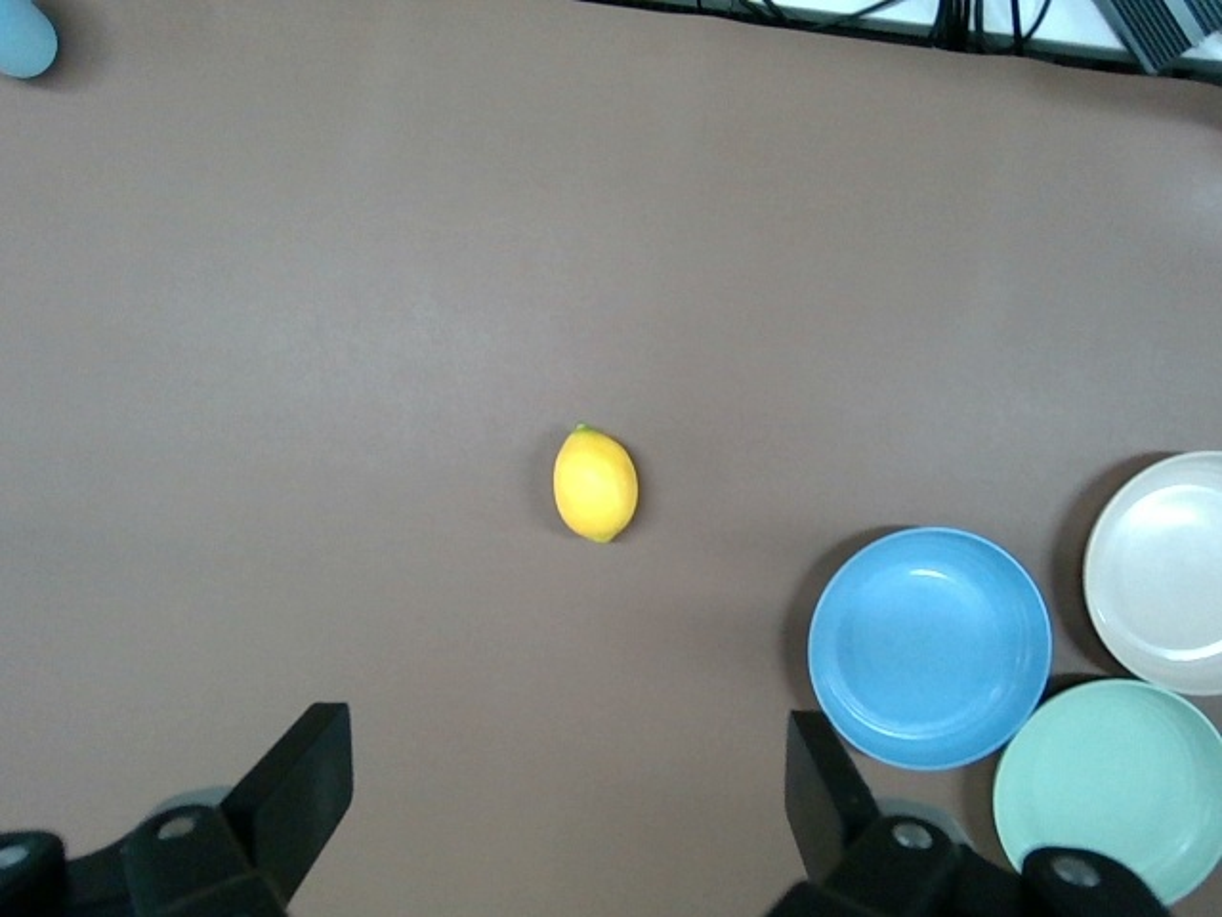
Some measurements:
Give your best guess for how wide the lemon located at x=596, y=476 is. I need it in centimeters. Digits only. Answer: 6.9
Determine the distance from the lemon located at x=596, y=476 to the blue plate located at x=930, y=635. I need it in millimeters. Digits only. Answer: 310
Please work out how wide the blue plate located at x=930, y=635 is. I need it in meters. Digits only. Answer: 0.195
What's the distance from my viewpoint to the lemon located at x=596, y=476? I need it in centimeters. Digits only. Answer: 55.6
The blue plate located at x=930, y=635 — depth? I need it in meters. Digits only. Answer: 0.611
